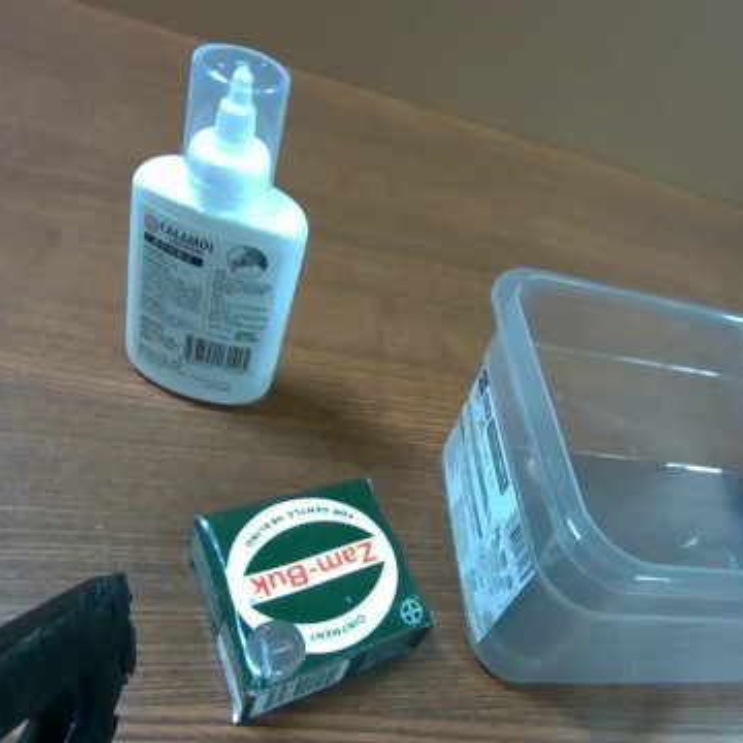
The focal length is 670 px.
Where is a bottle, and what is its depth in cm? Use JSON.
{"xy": [217, 228], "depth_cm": 22.5}
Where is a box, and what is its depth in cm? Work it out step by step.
Pixel: (318, 611)
Endpoints: (211, 622), (407, 569)
Apparent size = sqrt((407 - 211)^2 + (622 - 569)^2) = 203 px
True size ≈ 6.4 cm
Distance from the camera = focal length * true size / apparent size = 670 * 6.4 / 203 = 21.1 cm
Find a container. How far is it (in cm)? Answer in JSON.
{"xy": [653, 360], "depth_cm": 30.1}
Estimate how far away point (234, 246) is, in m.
0.229
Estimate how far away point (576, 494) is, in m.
0.190
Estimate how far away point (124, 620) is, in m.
0.095
